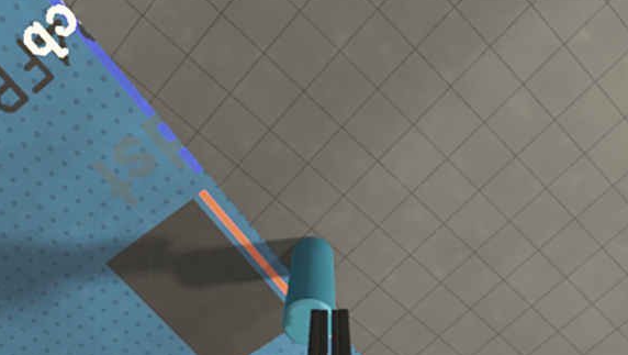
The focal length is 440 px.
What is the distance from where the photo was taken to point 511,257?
23.5cm

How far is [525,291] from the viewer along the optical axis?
0.24 m

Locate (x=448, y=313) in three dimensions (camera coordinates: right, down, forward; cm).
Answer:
(7.7, 7.8, 24.5)

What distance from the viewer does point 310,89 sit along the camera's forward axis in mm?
214

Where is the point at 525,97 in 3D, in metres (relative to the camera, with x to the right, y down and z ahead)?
(0.104, -0.039, 0.212)

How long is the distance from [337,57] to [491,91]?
0.08m

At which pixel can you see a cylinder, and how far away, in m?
(309, 287), 0.181 m

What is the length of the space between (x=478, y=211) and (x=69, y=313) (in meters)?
0.23

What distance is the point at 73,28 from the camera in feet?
0.69

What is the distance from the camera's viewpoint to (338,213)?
0.23 m

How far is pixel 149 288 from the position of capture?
9.59 inches

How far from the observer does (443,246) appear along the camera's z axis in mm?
234

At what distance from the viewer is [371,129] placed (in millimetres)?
219
